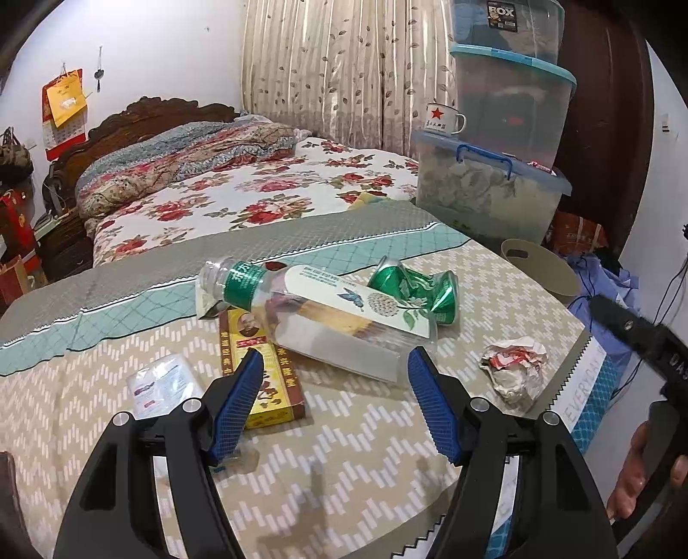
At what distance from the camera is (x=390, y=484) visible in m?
0.152

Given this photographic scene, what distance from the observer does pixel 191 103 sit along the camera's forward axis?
1590mm

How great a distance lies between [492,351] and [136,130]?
2456mm

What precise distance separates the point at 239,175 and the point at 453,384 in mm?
1295

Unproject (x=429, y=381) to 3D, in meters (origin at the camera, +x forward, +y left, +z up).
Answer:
(0.090, -0.034, -0.034)

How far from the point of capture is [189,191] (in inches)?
38.96

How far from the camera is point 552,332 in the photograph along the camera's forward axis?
281mm

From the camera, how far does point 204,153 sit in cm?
126.9

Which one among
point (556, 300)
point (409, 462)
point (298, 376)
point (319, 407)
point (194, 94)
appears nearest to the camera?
point (409, 462)

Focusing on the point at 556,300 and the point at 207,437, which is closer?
the point at 207,437

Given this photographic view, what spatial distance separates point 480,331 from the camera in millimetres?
283

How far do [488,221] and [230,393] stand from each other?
0.728 m

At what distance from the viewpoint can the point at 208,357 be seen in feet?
0.766

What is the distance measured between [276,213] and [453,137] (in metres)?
0.547

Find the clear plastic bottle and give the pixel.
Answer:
(318,318)

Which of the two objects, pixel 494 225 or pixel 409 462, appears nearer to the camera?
pixel 409 462

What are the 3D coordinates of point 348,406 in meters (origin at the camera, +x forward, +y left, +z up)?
(0.207, -0.009, -0.099)

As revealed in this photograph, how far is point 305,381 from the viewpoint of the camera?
225 mm
